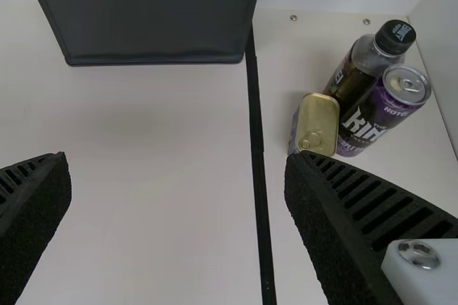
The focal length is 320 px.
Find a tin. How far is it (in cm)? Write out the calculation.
Location: (316, 126)
Edges: (292, 122), (338, 126)
Size in pixels = √((338 − 292)² + (126 − 122)²) = 46 px
Actual size ≈ 6.3 cm
Depth = focal length × actual size / size in pixels = 320 × 6.3 / 46 = 43.8 cm
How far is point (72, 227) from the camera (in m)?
0.415
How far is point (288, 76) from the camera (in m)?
0.535
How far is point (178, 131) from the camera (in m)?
0.481
